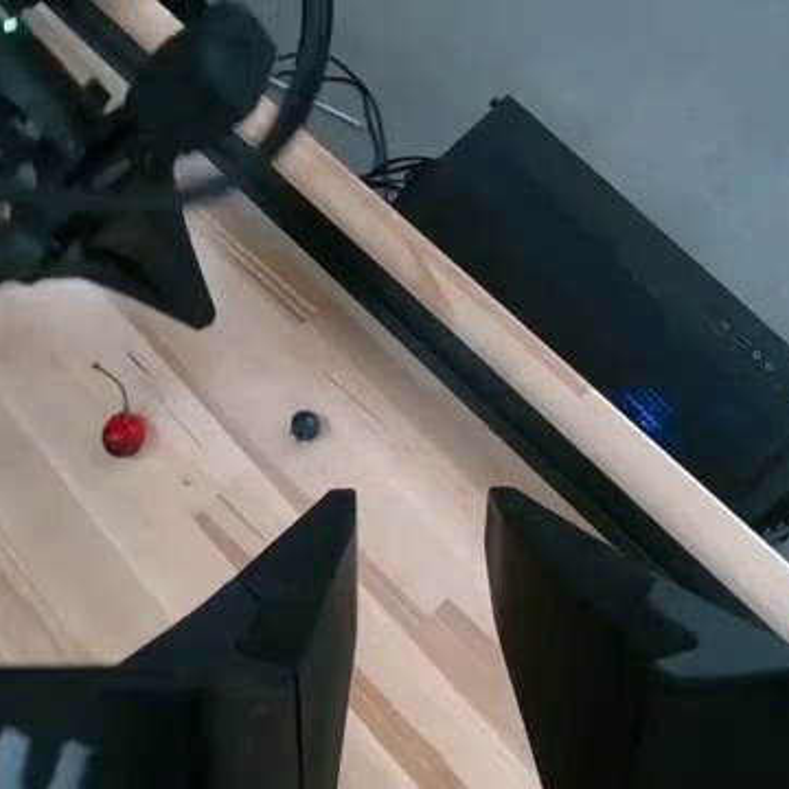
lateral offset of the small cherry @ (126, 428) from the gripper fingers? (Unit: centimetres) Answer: 13.6 to the left
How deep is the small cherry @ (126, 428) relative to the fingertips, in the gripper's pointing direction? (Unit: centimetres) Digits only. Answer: 25.0
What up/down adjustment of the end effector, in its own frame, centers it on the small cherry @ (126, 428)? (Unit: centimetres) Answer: 9.2 down
